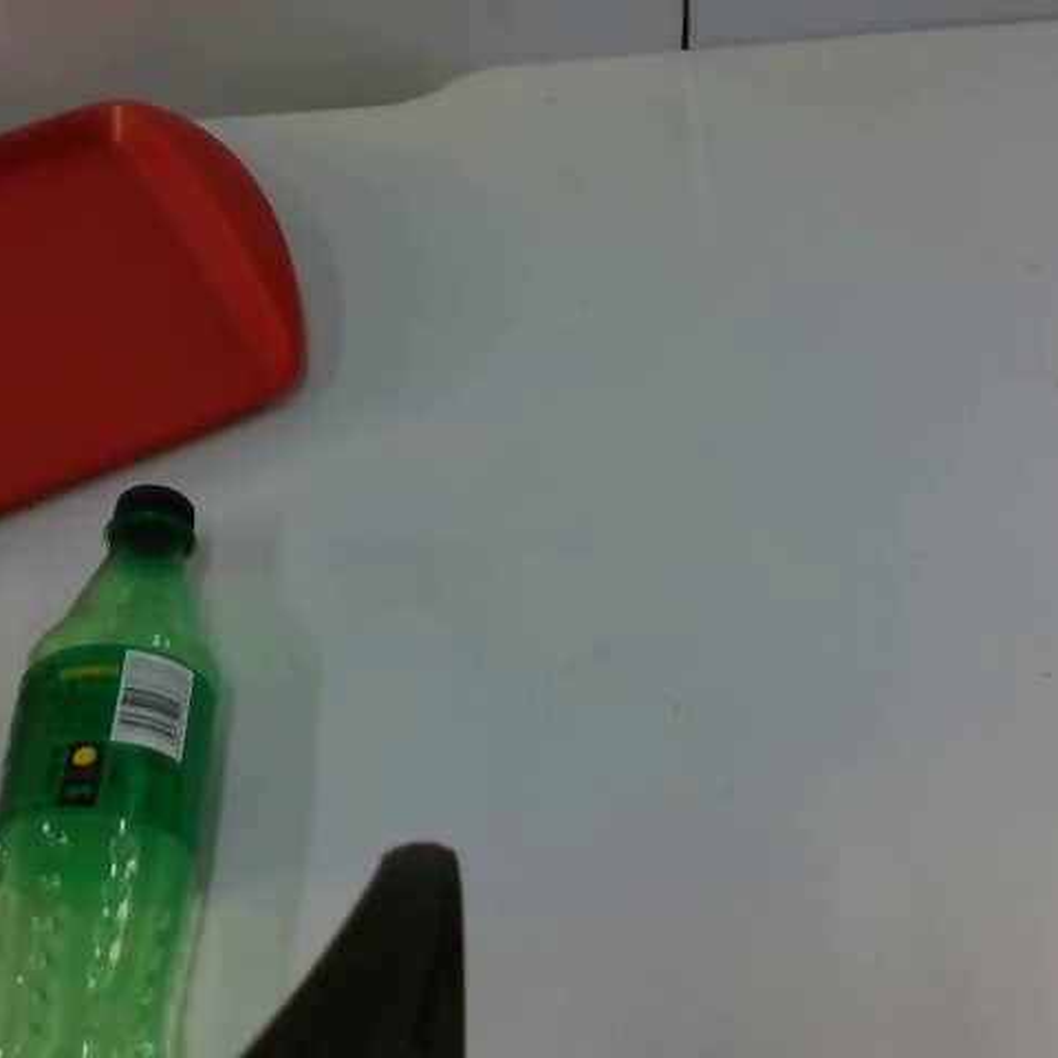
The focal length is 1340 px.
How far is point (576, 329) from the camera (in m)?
0.591
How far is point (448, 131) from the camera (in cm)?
69.7
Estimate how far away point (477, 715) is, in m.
0.466
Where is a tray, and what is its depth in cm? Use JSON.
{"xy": [60, 296], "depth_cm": 62.6}
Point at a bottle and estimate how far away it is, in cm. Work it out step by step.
Location: (89, 898)
Edge pixels: (4, 762), (202, 803)
Size in pixels = √((202 - 4)² + (803 - 762)²) = 202 px
True size ≈ 5.9 cm
Depth = focal length · true size / size in pixels = 1340 · 5.9 / 202 = 39.1 cm
